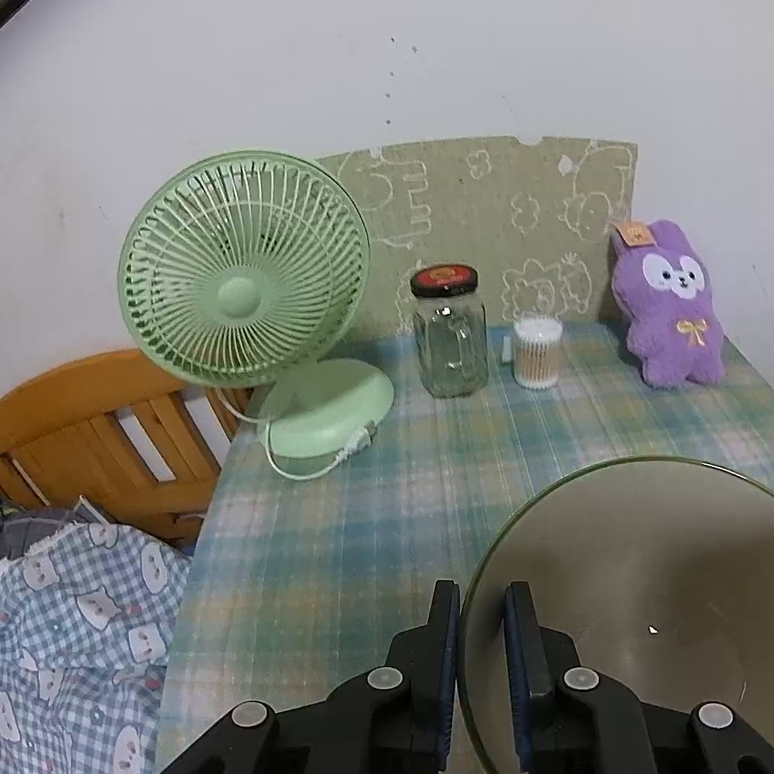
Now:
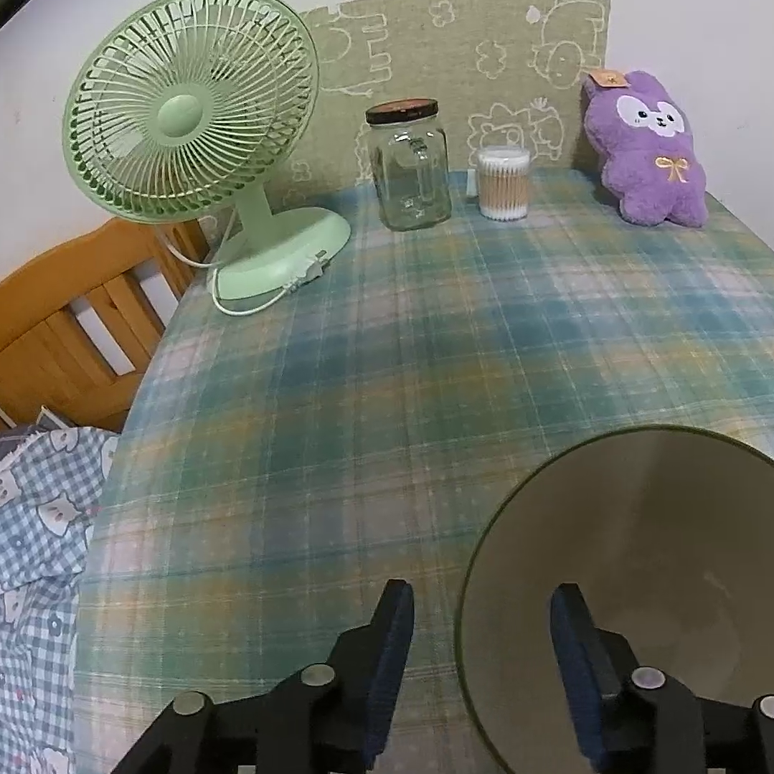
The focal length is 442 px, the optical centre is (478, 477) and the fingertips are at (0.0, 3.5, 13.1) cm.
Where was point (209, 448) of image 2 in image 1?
[279, 618]
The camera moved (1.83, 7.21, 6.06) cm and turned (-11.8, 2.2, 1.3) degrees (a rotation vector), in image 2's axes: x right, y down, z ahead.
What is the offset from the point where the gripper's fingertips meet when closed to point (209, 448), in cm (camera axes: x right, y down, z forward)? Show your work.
Same point in image 1: (279, 618)
Lens distortion: too large to triangulate
Depth ≈ 27.3 cm
Right of the camera ≈ -19.2 cm
Down from the camera ≈ -2.0 cm
Offset = (right, down, depth) − fingertips = (-19.2, -2.0, 27.3) − (0.0, 3.5, 13.1) = (-19.2, -5.5, 14.2) cm
Is that point where the fingertips would close? no
